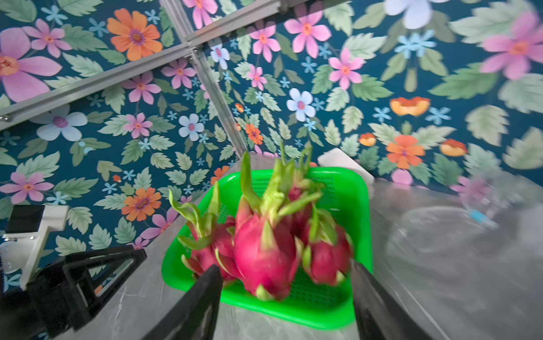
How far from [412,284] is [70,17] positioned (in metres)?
0.83

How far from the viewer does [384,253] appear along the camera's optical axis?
0.35 meters

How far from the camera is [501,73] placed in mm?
271

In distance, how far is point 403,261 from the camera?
336 millimetres

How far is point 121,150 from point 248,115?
15.04 inches

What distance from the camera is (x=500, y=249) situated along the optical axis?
1.009 feet

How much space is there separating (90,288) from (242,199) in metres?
0.21

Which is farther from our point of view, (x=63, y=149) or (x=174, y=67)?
(x=174, y=67)

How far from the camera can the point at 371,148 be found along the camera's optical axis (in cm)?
46.1

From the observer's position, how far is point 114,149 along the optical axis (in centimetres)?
51.6

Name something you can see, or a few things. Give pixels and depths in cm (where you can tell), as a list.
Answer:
- clear zip-top bag (440, 235)
- fruit (264, 250): 23.0 cm

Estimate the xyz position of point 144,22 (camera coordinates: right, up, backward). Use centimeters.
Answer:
(-36.6, 35.6, -50.7)

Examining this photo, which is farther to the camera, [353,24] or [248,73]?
[248,73]

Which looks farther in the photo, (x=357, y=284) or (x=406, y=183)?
(x=406, y=183)

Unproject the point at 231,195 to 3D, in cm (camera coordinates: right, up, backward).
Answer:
(-13.4, -7.6, -52.4)

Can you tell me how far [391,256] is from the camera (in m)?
0.35

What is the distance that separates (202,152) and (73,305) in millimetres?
530

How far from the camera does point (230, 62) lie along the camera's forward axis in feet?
1.86
